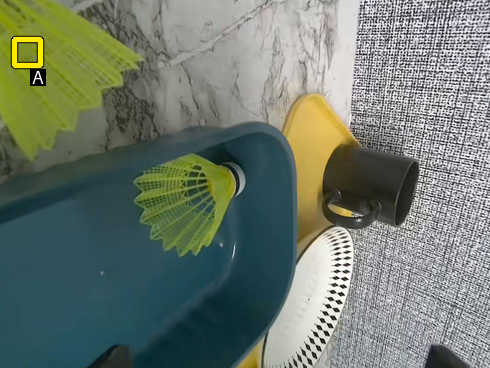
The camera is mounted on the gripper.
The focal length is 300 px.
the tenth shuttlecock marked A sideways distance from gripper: Left by 3.5 inches.
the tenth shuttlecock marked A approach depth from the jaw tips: 2.3 inches.
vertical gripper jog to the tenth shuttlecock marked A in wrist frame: Up by 3.1 inches.
